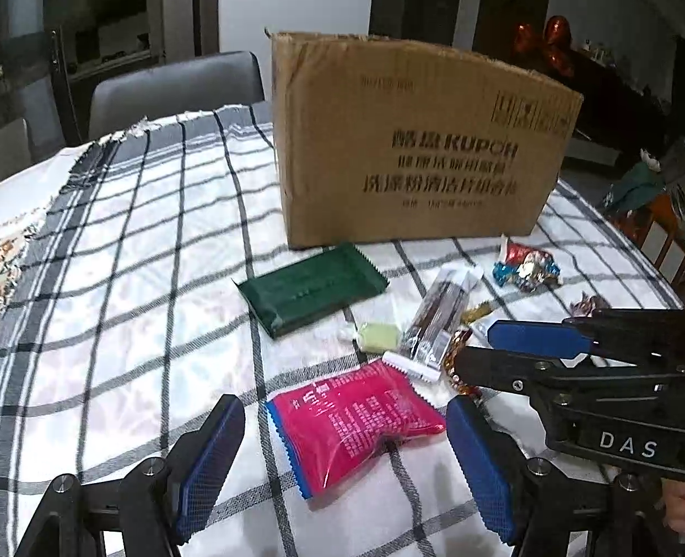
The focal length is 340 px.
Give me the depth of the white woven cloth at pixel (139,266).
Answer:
~23.8 cm
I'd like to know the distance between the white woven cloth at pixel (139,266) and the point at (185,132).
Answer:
~33.1 cm
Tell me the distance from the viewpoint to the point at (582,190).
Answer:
~219.3 cm
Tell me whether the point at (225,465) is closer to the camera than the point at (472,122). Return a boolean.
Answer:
true
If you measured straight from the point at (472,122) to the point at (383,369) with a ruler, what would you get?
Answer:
~17.1 cm
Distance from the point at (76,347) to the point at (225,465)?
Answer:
~17.5 cm
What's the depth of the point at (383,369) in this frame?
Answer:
~17.2 cm
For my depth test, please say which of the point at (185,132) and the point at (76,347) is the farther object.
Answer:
the point at (185,132)
